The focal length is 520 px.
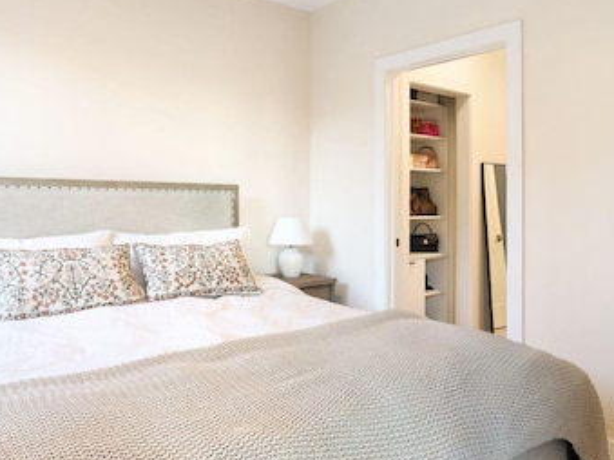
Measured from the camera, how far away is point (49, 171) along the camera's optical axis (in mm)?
2965

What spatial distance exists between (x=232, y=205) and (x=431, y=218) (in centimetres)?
181

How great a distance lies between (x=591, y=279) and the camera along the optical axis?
2.65m

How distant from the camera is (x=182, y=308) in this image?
7.91 feet

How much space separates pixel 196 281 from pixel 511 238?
1750 millimetres

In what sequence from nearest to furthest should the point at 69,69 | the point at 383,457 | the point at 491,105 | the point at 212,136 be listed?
1. the point at 383,457
2. the point at 69,69
3. the point at 212,136
4. the point at 491,105

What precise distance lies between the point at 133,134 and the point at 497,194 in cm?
317

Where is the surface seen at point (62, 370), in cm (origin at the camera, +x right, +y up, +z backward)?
(-75, -43, -157)

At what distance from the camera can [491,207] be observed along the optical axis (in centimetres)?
463

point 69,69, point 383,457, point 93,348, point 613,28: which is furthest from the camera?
point 69,69

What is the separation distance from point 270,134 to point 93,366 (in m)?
2.66

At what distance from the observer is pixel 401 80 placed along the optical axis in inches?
144

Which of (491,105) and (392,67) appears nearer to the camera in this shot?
(392,67)

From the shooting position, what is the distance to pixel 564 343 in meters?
2.76

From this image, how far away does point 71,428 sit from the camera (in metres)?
1.12

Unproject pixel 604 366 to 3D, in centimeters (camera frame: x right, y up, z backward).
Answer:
(144, -66, -264)

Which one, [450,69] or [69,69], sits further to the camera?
[450,69]

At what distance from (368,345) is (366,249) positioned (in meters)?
2.01

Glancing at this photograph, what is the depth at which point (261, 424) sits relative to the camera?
1.21 meters

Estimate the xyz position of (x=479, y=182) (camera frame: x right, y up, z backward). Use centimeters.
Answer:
(148, 42, -454)

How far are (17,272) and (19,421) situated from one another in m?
1.36

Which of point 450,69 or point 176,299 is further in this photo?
point 450,69

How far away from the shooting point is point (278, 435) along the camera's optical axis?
1175 millimetres
